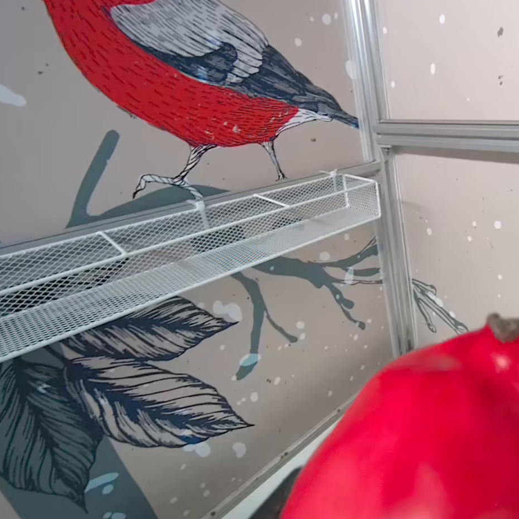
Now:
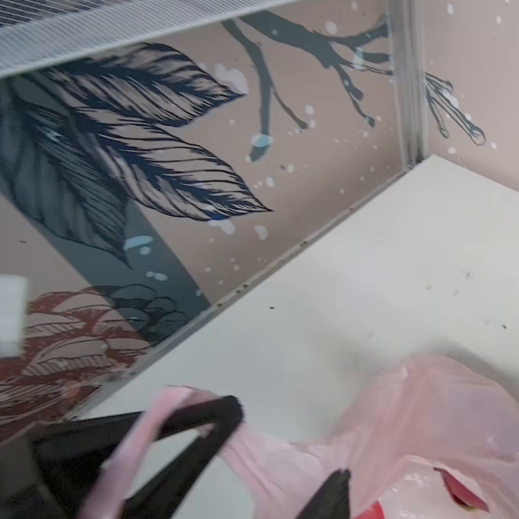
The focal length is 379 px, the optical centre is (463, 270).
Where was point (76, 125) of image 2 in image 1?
[67, 375]
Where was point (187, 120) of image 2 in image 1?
[178, 353]
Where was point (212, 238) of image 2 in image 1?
[185, 464]
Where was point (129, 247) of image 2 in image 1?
[91, 488]
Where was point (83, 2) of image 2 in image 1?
[98, 280]
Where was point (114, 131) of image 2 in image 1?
[104, 374]
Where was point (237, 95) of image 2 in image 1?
[230, 324]
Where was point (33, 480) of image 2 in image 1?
moved
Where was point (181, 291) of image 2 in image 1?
out of view
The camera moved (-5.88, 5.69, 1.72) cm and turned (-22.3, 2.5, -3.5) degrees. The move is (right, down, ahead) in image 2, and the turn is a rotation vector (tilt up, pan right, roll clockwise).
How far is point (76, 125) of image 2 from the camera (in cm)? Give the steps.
Match in image 1: (67, 375)
Lens distortion: small, but non-square pixels can throw off triangulation
Estimated depth ≈ 37.7 cm
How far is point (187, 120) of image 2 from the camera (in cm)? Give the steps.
Match in image 1: (178, 353)
Lens distortion: small, but non-square pixels can throw off triangulation
Estimated depth ≈ 45.6 cm
